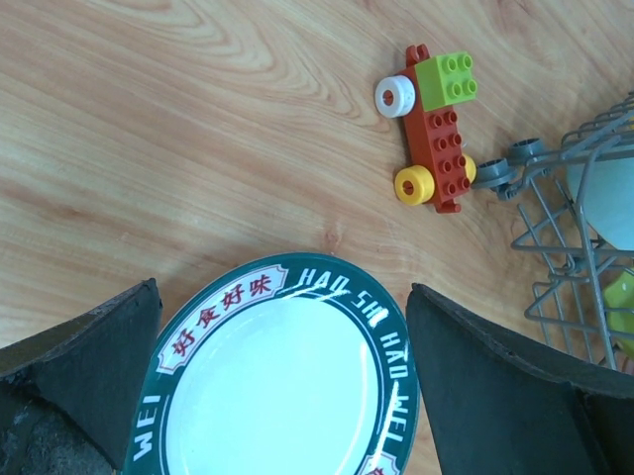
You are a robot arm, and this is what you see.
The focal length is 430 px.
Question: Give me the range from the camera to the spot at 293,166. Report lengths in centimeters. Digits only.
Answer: 27.2

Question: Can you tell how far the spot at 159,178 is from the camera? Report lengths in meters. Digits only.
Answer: 0.225

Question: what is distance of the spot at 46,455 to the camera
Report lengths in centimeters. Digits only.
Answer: 7.4

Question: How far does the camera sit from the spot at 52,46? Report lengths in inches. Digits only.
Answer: 7.7

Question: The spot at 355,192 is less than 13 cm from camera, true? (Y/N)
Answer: N.

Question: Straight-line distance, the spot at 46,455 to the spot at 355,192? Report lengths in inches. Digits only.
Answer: 9.8

